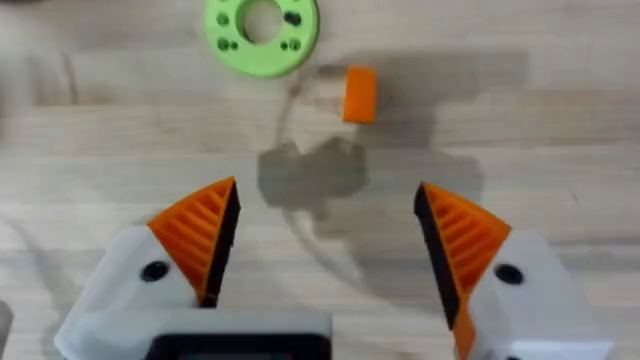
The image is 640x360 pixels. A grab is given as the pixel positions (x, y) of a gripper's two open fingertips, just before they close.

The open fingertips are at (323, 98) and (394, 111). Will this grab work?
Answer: Yes

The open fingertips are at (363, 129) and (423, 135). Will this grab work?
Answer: No

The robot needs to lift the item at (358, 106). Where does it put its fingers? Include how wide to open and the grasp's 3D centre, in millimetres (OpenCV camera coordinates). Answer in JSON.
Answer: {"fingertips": [[329, 93], [389, 97]], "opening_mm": 41, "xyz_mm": [24, -54, 251]}

